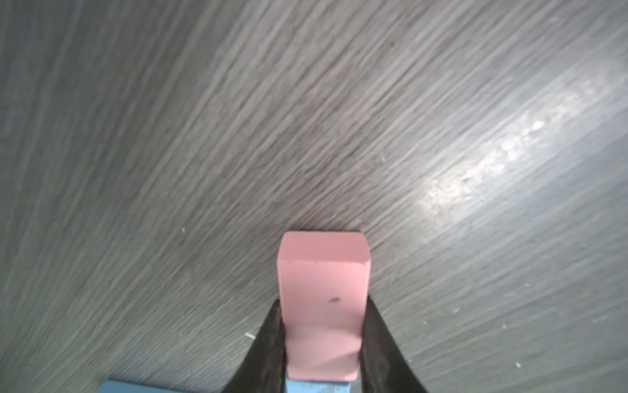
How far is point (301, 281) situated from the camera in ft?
0.233

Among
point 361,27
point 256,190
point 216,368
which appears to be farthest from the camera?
point 216,368

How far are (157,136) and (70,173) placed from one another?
41 mm

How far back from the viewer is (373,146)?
2.59 inches

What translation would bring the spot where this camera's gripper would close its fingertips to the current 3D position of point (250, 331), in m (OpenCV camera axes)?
(-0.033, 0.014, 0.011)

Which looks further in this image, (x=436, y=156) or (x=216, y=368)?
(x=216, y=368)

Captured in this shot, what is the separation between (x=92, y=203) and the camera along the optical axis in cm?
8.5

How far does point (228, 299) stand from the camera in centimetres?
9.8

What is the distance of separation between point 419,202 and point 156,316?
131 millimetres

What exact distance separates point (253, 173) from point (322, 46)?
0.134ft

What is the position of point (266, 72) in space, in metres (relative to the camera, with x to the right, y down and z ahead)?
(-0.015, -0.030, 0.061)

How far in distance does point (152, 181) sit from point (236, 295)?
5.5 cm

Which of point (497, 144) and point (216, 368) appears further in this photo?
point (216, 368)

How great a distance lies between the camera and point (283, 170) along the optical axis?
0.071 m

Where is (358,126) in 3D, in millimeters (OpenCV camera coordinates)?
(11, -17, 64)

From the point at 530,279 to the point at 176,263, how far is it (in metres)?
0.138

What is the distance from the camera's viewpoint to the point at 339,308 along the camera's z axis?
7.5 centimetres

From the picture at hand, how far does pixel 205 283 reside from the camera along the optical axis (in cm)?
9.6

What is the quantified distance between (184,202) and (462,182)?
0.311 ft

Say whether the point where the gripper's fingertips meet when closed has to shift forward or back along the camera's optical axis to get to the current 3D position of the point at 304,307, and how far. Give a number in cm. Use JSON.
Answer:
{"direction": "back", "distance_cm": 2.0}

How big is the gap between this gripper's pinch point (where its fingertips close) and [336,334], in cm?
1.7

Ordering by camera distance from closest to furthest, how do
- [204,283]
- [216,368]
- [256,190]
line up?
[256,190]
[204,283]
[216,368]

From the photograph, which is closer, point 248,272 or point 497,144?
point 497,144

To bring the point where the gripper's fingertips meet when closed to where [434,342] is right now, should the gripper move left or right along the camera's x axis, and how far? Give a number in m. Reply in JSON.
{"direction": "right", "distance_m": 0.051}

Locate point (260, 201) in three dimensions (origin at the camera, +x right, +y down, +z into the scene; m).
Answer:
(-0.021, 0.004, 0.077)

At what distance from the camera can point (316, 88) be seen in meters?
0.061

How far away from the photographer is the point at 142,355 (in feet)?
0.402
